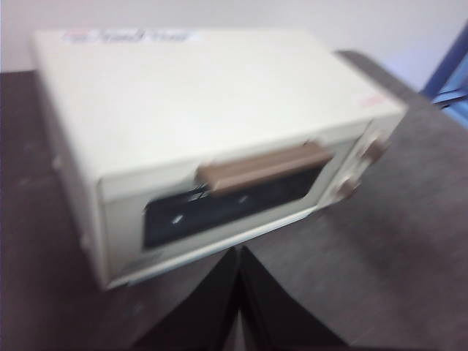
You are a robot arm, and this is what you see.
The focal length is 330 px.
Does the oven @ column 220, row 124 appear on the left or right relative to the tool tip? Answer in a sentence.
Relative to my fingers, the oven is on my left.
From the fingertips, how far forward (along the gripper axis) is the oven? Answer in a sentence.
Counting only the direction the gripper points, the oven is ahead of the jaw tips by 177 millimeters.
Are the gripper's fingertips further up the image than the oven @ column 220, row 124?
No.
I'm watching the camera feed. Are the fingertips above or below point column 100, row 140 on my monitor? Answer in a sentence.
In the image, the fingertips are below point column 100, row 140.
